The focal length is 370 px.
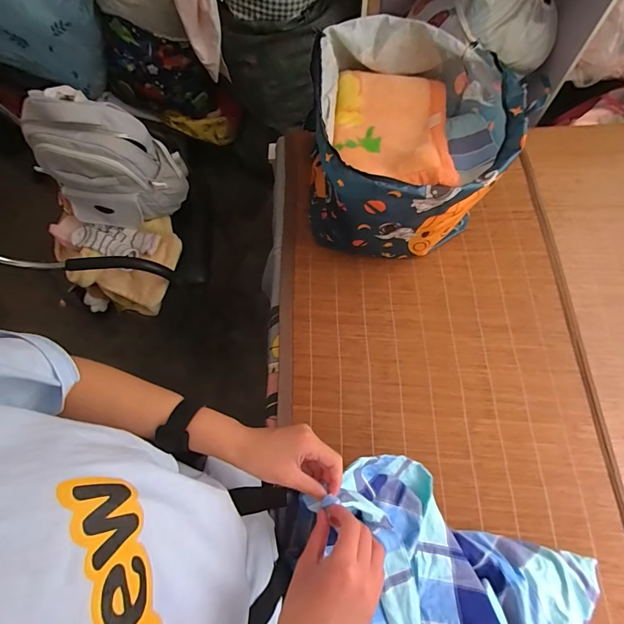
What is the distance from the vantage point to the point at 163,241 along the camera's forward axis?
111.8cm

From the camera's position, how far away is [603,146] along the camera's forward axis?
3.602 feet

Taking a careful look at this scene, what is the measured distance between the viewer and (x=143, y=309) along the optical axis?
1292 mm

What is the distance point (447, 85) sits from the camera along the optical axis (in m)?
0.972

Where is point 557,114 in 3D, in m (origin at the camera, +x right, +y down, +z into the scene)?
(0.909, -0.731, 1.365)

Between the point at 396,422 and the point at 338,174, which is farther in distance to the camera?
the point at 396,422

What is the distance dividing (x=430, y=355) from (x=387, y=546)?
0.464m

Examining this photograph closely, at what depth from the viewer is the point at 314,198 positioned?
1042 millimetres

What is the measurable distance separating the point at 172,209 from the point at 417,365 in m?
0.892

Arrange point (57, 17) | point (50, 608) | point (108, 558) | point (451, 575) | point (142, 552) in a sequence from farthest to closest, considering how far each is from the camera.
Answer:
point (57, 17) > point (451, 575) > point (142, 552) > point (108, 558) > point (50, 608)

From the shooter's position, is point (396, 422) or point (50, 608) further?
point (396, 422)

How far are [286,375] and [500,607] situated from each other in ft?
1.954

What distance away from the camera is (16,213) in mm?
1853

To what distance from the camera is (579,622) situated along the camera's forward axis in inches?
25.64

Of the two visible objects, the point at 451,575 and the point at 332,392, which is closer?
the point at 451,575

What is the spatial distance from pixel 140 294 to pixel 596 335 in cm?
122.5

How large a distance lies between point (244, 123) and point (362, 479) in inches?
58.28

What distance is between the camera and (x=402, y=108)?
2.941 feet

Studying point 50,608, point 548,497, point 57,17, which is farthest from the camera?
point 57,17

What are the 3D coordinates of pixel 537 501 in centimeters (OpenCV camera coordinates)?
(47.6, 40.0, 77.7)

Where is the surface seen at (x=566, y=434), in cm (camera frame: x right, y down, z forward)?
(56.5, 27.1, 81.6)

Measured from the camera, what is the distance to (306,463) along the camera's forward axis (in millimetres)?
424

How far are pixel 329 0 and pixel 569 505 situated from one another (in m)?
1.539
